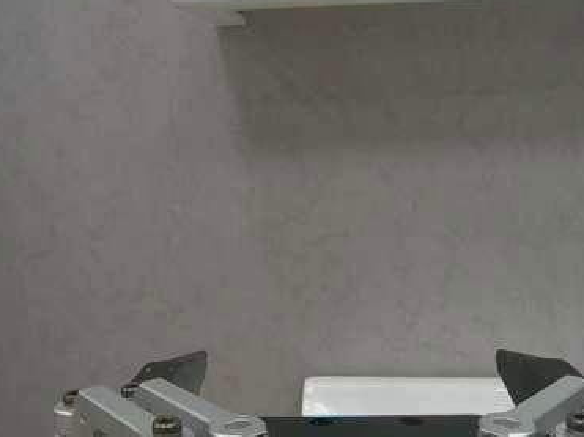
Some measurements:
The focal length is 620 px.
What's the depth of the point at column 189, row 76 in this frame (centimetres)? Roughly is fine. Approximately 63 cm
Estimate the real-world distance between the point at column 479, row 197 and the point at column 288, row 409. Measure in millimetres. Approximately 307 mm
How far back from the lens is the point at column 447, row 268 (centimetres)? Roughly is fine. Approximately 62 cm
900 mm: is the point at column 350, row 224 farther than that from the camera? No
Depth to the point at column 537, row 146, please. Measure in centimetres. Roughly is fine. Approximately 59 cm
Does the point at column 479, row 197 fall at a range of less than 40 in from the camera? Yes
